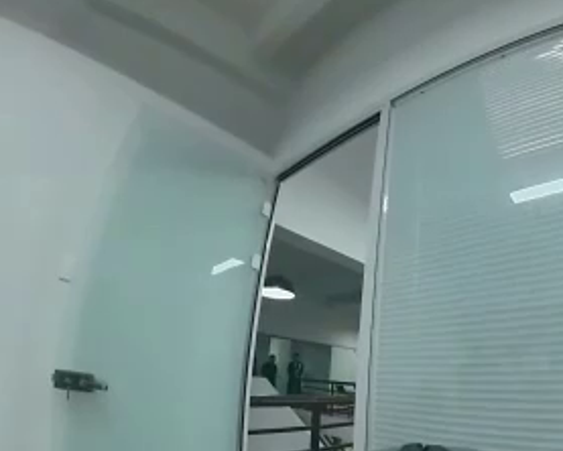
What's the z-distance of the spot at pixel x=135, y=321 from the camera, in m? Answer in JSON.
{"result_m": 1.50}

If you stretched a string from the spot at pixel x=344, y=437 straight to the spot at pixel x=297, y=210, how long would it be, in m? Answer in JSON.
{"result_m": 1.96}

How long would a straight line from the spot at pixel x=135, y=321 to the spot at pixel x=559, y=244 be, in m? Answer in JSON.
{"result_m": 1.73}

